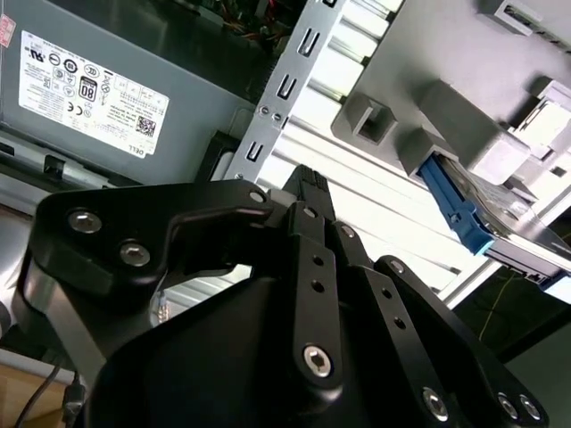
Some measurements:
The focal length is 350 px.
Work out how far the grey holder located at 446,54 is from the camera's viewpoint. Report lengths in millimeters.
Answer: 308 mm
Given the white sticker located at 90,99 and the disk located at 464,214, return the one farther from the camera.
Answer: The disk
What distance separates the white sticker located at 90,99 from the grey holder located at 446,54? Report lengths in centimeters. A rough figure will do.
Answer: 29 cm
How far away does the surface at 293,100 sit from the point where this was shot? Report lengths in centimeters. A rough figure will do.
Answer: 17 cm
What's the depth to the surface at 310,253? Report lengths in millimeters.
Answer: 96 mm
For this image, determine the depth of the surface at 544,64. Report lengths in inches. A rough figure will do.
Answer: 12 in
